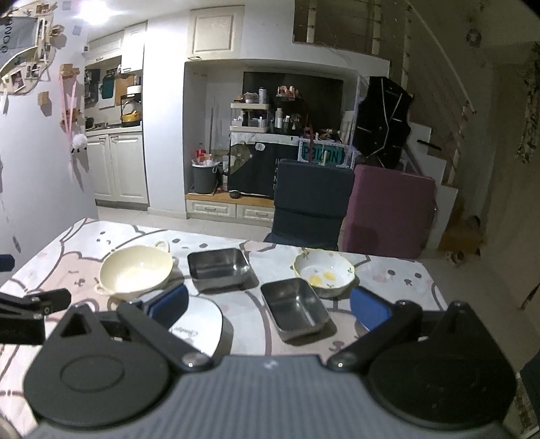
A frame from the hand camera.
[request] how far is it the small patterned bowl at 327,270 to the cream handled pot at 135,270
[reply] 0.483 m
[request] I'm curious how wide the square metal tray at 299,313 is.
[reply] 0.102 m
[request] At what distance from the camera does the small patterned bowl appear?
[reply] 0.622 m
